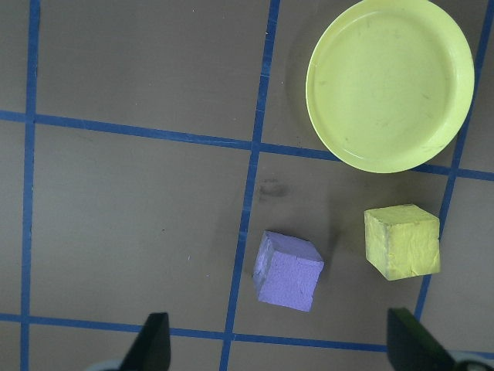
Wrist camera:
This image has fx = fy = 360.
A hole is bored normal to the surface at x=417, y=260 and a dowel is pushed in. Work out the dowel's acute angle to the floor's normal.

about 1°

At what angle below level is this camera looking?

about 78°

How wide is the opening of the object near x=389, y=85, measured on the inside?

about 17 centimetres

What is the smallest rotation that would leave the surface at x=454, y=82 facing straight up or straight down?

about 33°

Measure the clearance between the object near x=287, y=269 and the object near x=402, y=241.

about 7 centimetres

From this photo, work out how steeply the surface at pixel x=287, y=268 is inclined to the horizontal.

about 2°

